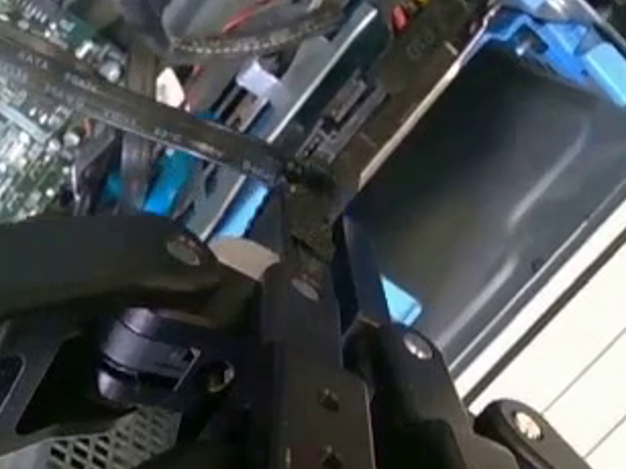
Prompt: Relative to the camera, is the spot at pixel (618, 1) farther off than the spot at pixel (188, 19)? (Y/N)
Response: N.

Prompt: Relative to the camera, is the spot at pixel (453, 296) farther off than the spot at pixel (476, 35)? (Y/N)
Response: Y.

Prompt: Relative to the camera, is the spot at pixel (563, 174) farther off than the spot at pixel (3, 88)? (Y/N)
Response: N.

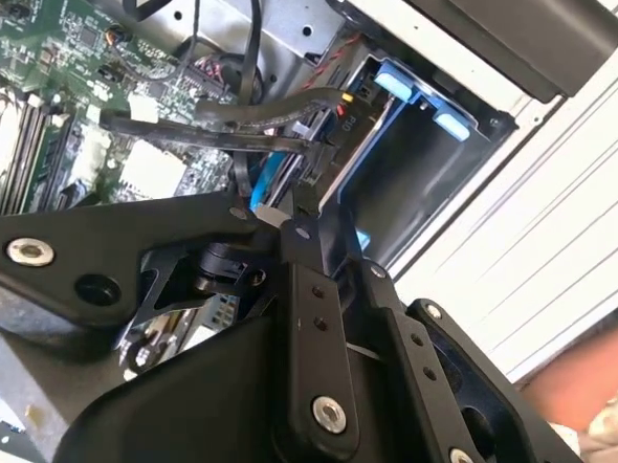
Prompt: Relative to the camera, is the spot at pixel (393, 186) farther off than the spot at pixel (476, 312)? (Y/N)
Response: N.

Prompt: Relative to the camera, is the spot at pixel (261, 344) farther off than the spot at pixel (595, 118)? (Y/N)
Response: N.

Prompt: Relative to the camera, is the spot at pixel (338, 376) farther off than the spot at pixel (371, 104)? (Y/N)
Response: N.

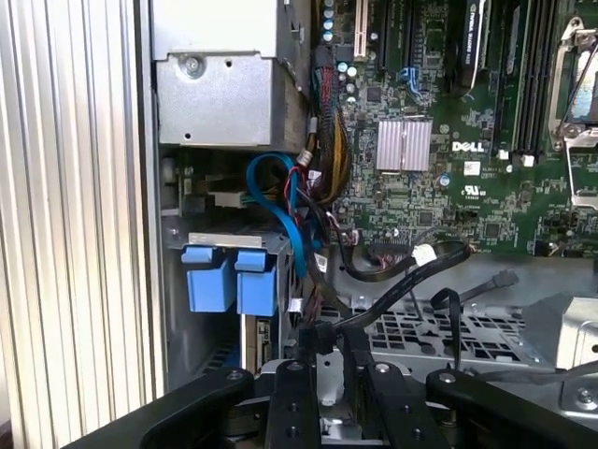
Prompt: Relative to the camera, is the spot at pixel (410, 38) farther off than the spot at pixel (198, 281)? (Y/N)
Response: Y.

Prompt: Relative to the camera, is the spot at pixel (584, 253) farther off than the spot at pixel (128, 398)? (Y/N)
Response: N.

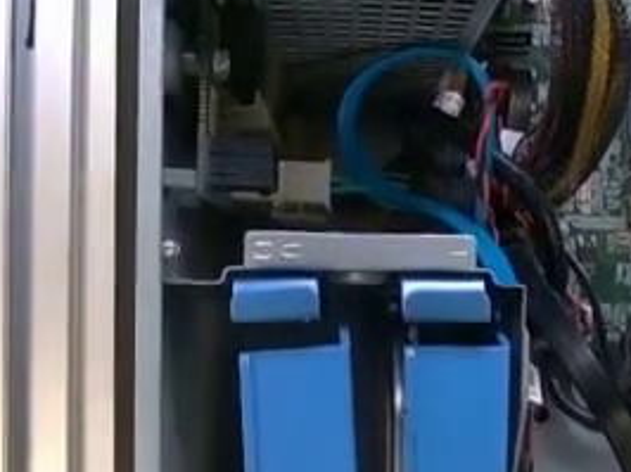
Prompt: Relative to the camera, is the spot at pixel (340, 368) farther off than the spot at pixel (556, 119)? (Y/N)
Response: N.

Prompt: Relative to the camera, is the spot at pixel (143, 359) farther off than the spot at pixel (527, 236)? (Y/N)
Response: N.

